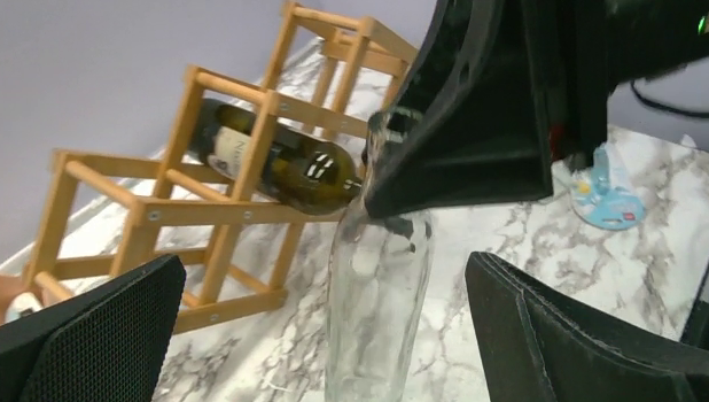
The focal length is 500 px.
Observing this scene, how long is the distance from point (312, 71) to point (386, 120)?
0.697m

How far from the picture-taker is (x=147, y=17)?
0.705m

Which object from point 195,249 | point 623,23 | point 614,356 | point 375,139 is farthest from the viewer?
point 195,249

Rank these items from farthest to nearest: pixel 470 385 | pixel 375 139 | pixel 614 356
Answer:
pixel 470 385 > pixel 375 139 > pixel 614 356

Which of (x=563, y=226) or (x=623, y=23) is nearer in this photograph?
(x=623, y=23)

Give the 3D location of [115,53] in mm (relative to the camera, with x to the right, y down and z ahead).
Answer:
(-335, -206, 687)

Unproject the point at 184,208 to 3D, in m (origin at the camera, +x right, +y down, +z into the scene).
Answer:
(-0.135, 0.006, 0.390)

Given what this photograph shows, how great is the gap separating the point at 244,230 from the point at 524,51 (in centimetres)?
53.6

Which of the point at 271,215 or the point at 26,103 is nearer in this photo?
the point at 271,215

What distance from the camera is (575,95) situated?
18.3cm

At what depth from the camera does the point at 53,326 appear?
8.7cm

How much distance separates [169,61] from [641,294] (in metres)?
0.711

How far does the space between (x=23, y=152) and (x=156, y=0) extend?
277mm

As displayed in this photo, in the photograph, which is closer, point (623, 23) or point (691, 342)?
point (623, 23)

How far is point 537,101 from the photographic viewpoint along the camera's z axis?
0.596 feet

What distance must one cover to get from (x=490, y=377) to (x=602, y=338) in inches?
2.04

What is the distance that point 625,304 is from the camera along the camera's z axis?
52.5 cm

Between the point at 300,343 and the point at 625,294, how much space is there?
1.161 ft

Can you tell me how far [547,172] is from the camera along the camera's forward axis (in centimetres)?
20.0

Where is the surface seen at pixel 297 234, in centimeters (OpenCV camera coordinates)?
(-6.2, 3.7, 54.5)

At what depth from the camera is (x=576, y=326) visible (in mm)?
90

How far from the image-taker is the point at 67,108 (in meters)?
0.660

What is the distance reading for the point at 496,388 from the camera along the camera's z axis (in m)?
0.126
